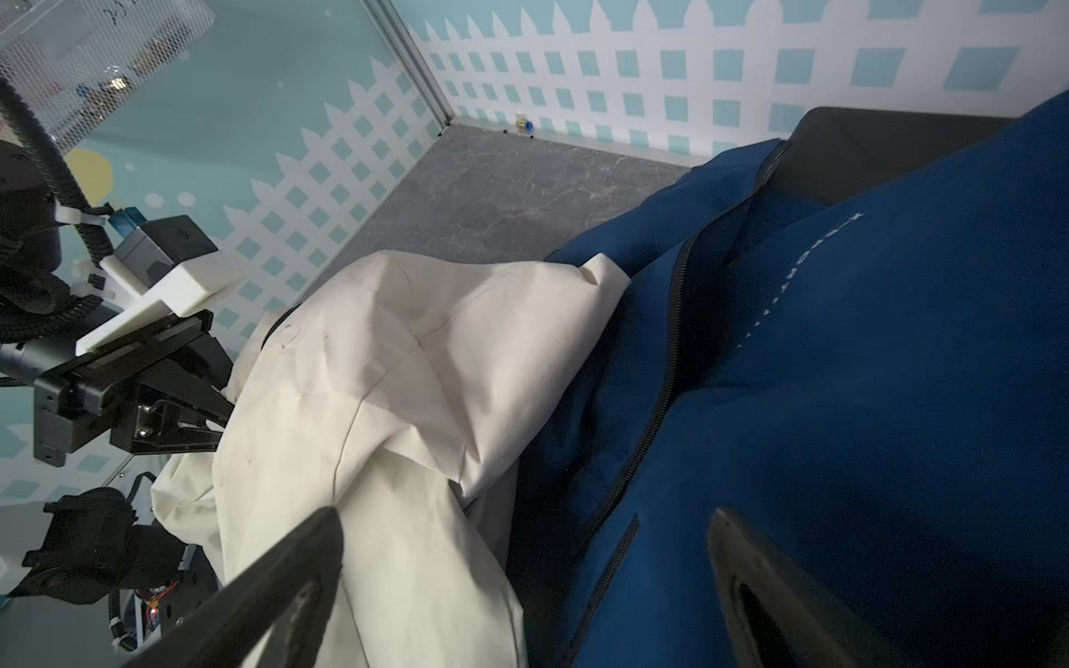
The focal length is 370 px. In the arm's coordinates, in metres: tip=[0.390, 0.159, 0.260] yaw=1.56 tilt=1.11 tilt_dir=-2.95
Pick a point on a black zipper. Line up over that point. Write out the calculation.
Black zipper: at (632, 527)
Where the gripper would land: (607, 566)
Gap right in the picture ≈ 0.014 m
Gap up in the picture ≈ 0.013 m
Picture right, in the arm's axes = (cos(yaw), sin(yaw)) = (cos(1.56), sin(1.56)) = (0.011, 1.000)
Picture up, in the arm's axes = (-sin(yaw), cos(yaw)) = (-1.000, 0.011)
Move = gap right * picture right + gap up * picture up = 0.014 * (0.011, 1.000) + 0.013 * (-1.000, 0.011) = (-0.013, 0.014) m
New position = tip + move = (0.390, 0.159) + (-0.013, 0.014) = (0.377, 0.173) m
Length of the move = sqrt((-0.013)^2 + 0.014^2) = 0.019 m
Already lined up (within 0.02 m)? 0.019 < 0.02, so yes
